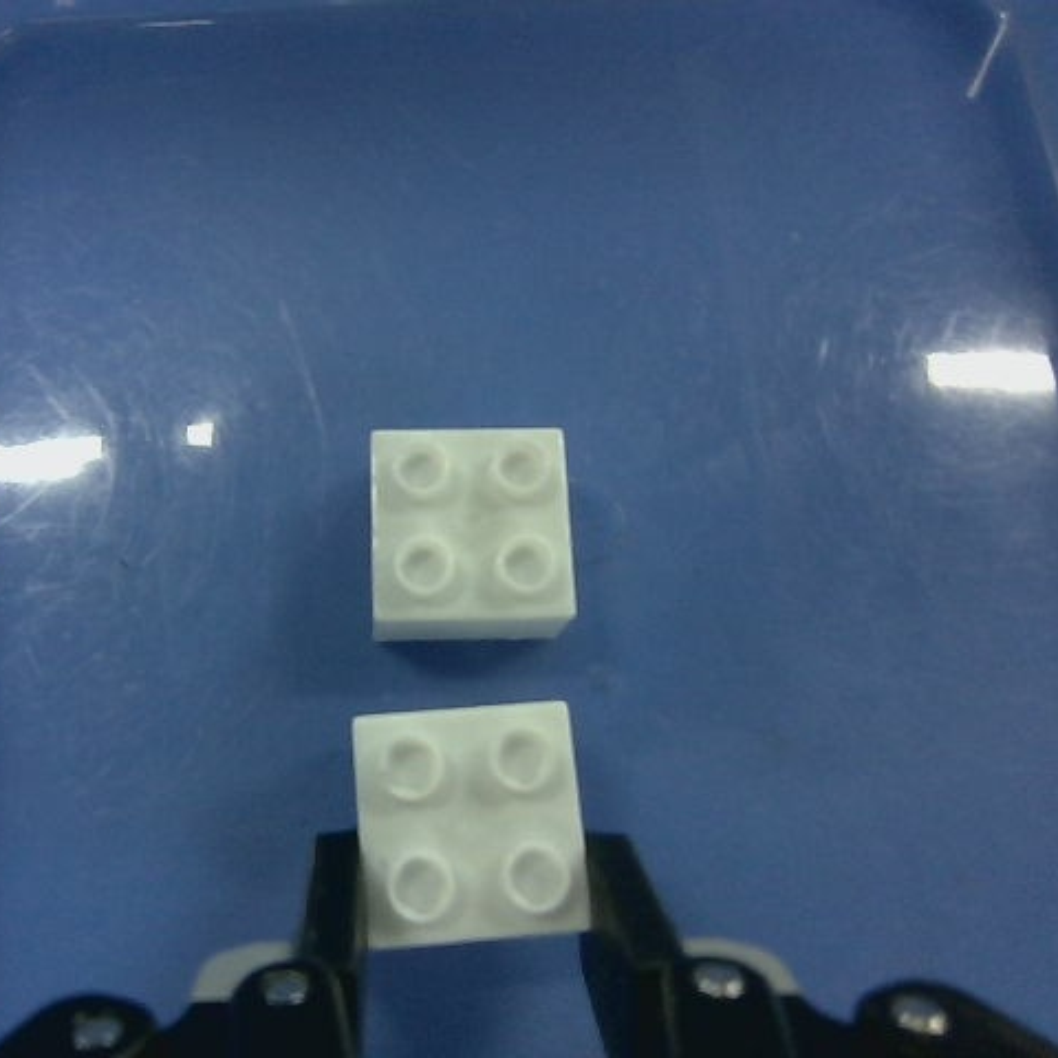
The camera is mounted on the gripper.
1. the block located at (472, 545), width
about 0.031 meters
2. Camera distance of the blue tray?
about 0.198 meters
